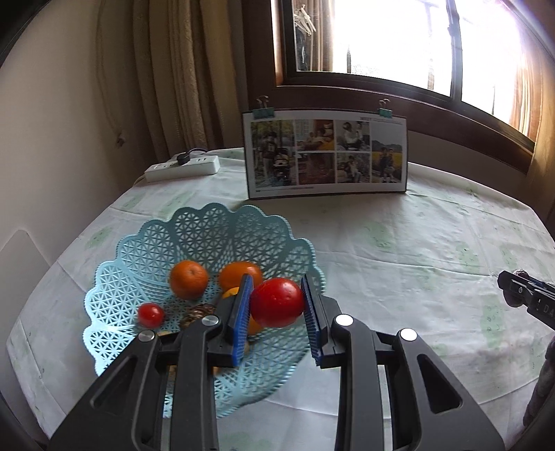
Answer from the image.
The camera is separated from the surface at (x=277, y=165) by 328 millimeters.
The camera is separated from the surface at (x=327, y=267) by 229 millimeters.
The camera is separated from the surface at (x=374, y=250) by 244 millimeters.
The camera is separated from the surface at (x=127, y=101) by 550 millimeters.
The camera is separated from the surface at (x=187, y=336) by 65 millimeters.
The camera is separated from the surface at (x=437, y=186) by 364 millimeters.
